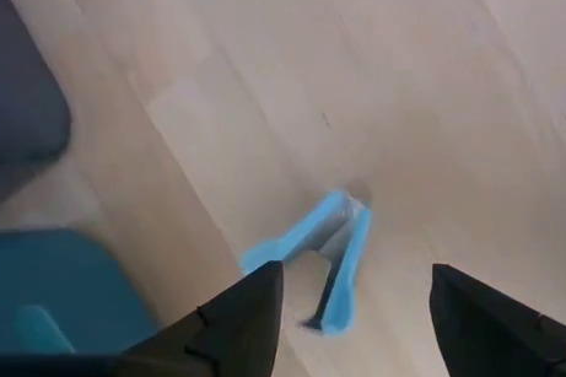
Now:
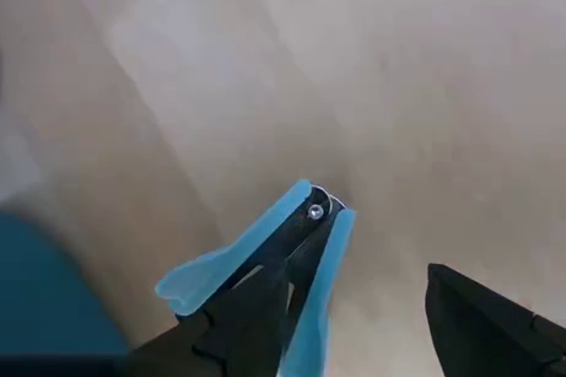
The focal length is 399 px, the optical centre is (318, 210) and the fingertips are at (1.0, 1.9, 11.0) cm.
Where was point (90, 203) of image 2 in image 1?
[132, 222]
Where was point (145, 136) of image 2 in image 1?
[171, 176]
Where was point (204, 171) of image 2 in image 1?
[211, 199]
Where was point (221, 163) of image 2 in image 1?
[225, 195]
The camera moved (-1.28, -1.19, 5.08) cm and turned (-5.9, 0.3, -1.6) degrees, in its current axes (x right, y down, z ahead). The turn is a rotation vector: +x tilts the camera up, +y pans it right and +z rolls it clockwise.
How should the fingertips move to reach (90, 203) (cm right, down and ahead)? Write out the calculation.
In image 1: (132, 222)
Lens distortion: small
Corrected for the turn = (132, 222) rotated by (5.9, -0.3, 1.6) degrees = (129, 176)
Disparity in x = 129 - 90 = 39 px
Pixels from centre = 129 - 318 = -189 px
Depth = (focal length * move right - pixels from centre * move ahead) / disparity = (399 * (-1.28) - (-189) * 5.08) / 39 = (-510.72 - (-960.12)) / 39 = 449.4 / 39 = 11.5 cm
Right of the camera = (x - centre x) * depth / focal length = (90 - 318) * 11.5 / 399 = -6.6 cm
Down from the camera = (y - centre y) * depth / focal length = (203 - 210) * 11.5 / 399 = -0.2 cm
From the fingertips = (right, down, depth) - fingertips = (-6.6, -0.2, 11.5) - (1.0, 1.9, 11.0) = (-7.6, -2.1, 0.5) cm
Between the fingers? no
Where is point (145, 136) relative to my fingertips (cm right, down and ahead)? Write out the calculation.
In image 1: (171, 176)
Lens distortion: small
Corrected for the turn = (171, 176) rotated by (5.9, -0.3, 1.6) degrees = (168, 130)
Disparity in x = 168 - 145 = 23 px
Pixels from centre = 168 - 318 = -150 px
Depth = (focal length * move right - pixels from centre * move ahead) / disparity = (399 * (-1.28) - (-150) * 5.08) / 23 = (-510.72 - (-762)) / 23 = 251.28 / 23 = 10.9 cm
Right of the camera = (x - centre x) * depth / focal length = (145 - 318) * 10.9 / 399 = -4.7 cm
Down from the camera = (y - centre y) * depth / focal length = (136 - 210) * 10.9 / 399 = -2.0 cm
From the fingertips = (right, down, depth) - fingertips = (-4.7, -2.0, 10.9) - (1.0, 1.9, 11.0) = (-5.7, -3.9, -0.1) cm
Between the fingers? no
